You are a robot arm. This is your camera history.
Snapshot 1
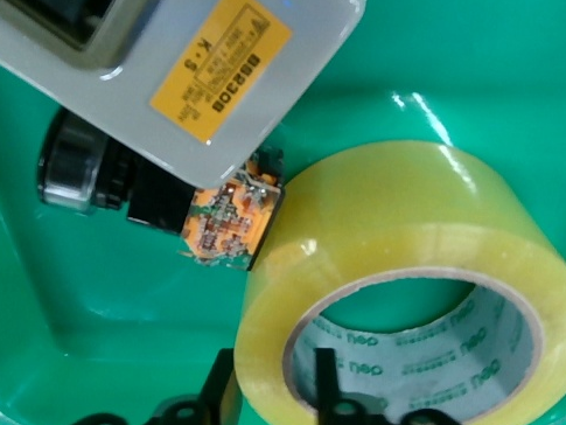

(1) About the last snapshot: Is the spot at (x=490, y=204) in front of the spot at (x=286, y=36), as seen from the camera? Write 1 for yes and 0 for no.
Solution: 0
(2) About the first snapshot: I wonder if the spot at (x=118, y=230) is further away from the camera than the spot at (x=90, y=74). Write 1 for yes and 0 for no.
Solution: 1
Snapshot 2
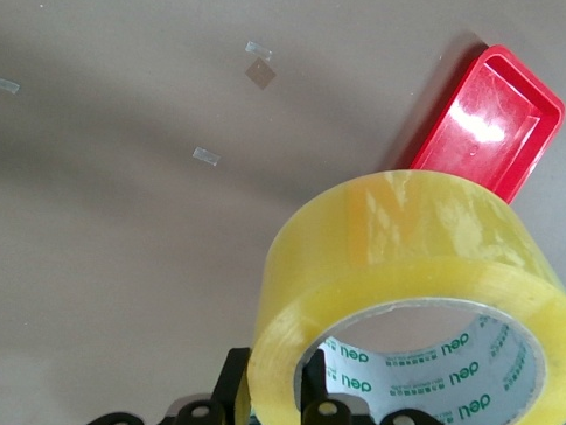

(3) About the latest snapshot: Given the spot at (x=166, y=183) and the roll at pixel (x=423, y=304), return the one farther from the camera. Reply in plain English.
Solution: I think the spot at (x=166, y=183).
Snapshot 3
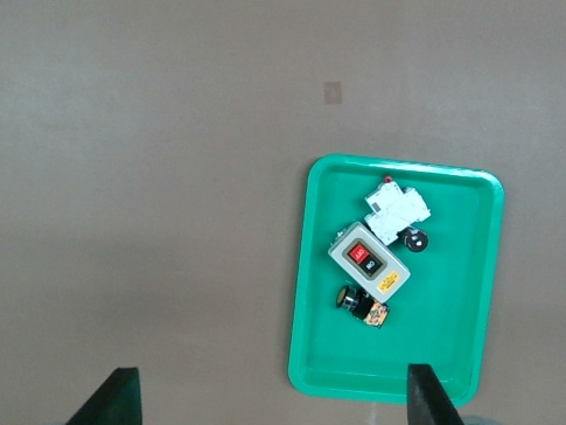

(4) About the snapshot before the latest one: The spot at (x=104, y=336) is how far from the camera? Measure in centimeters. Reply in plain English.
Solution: I'd say 59.4cm.
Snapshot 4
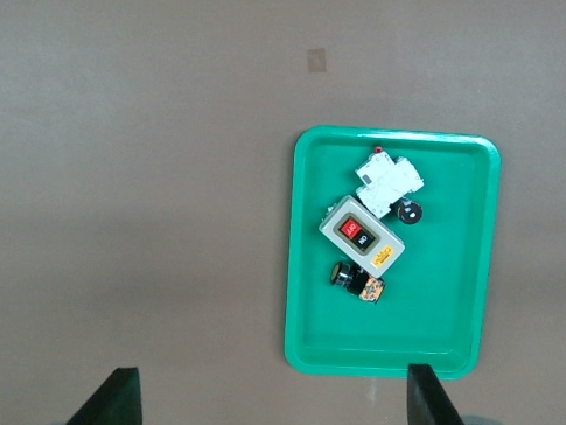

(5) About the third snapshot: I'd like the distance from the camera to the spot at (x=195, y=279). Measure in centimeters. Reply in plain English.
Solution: I'd estimate 64.2cm.
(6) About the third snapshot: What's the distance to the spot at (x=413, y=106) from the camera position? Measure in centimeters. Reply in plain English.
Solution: That's 60.6cm.
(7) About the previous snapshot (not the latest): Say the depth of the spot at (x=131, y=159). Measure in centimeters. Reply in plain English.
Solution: Its depth is about 62.9cm.
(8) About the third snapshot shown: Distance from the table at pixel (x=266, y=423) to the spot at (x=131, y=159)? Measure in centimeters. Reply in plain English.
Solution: Roughly 42.1cm.
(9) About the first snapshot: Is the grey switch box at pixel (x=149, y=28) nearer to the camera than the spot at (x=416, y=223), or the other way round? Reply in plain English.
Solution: The grey switch box at pixel (x=149, y=28) is nearer the lens.
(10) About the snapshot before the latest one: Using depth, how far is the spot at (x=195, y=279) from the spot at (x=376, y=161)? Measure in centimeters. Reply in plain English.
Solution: About 29.8cm apart.
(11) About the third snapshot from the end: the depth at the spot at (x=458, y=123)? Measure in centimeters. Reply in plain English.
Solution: It's roughly 68.7cm from the lens.
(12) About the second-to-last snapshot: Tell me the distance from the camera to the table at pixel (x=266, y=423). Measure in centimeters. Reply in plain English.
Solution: It's about 65.9cm away.
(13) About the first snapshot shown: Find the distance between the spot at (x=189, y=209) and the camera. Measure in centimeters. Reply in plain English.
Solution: About 13.4cm.
